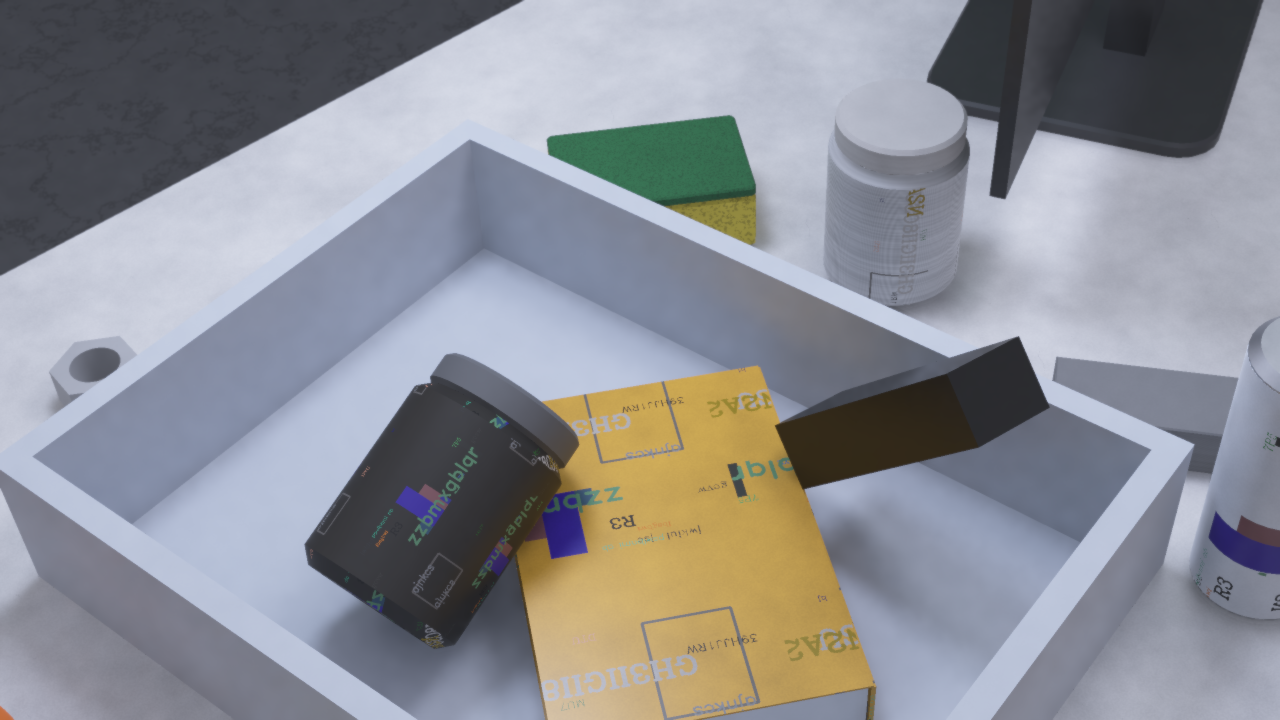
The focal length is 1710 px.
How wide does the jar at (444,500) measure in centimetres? 7.3
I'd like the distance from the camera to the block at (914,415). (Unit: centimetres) 66.6
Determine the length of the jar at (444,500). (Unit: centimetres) 10.5
